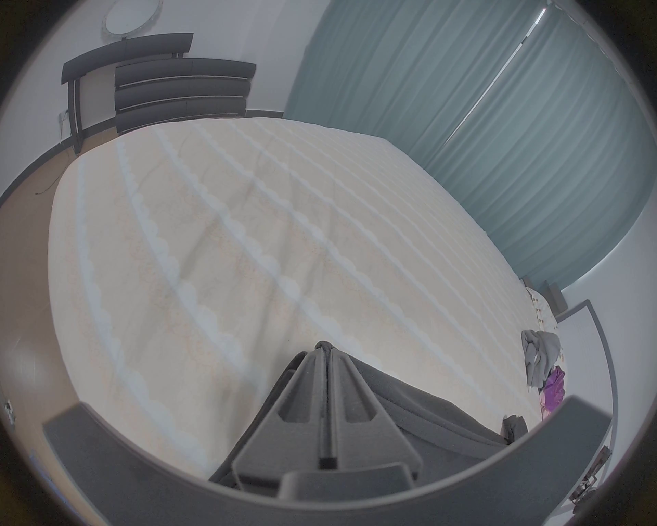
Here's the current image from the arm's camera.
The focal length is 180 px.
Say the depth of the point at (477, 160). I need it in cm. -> 94.8 cm from the camera.
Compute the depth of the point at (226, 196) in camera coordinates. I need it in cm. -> Depth: 19.3 cm.
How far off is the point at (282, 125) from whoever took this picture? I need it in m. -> That's 0.407 m.
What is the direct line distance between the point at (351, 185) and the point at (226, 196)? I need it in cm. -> It comes to 24.2 cm.
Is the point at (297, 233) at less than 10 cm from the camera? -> no
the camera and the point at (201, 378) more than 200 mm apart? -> no
